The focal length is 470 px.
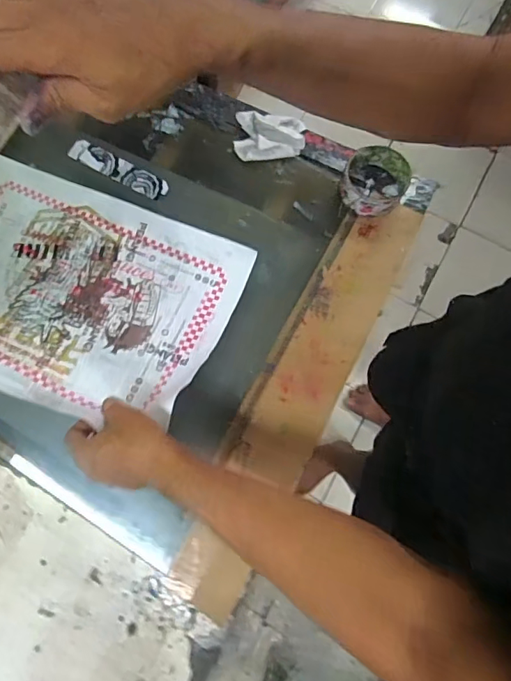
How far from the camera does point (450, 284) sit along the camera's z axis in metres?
1.428

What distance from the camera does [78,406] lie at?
1.725ft

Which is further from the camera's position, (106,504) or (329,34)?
(106,504)

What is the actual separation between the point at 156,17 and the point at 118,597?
0.563 meters

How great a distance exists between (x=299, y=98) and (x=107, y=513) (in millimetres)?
491

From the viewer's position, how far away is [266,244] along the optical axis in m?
0.632

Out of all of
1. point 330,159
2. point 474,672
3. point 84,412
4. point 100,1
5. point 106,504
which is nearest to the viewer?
point 100,1

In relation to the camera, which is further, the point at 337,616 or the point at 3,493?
the point at 3,493

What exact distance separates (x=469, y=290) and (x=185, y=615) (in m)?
1.191

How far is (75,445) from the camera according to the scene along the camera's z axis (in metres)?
0.496

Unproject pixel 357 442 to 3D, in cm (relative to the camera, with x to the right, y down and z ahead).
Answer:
(25.8, 24.8, 135.2)

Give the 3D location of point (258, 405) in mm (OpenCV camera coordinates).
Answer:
(1, 71, 593)

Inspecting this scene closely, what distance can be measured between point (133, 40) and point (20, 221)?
453mm

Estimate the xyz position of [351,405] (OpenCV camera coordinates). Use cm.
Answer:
(24.8, 15.7, 135.7)

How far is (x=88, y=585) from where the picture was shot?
55.7 cm

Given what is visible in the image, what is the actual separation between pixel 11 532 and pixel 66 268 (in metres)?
0.311

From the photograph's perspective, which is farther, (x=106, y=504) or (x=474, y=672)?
(x=106, y=504)

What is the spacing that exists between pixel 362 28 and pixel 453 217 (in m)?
1.254

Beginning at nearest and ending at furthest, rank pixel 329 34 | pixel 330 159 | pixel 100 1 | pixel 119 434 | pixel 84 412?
1. pixel 100 1
2. pixel 329 34
3. pixel 119 434
4. pixel 84 412
5. pixel 330 159

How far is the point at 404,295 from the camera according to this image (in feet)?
4.671

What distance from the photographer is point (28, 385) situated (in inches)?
20.43

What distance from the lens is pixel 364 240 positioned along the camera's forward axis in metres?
0.620

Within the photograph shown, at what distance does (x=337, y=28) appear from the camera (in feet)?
0.957
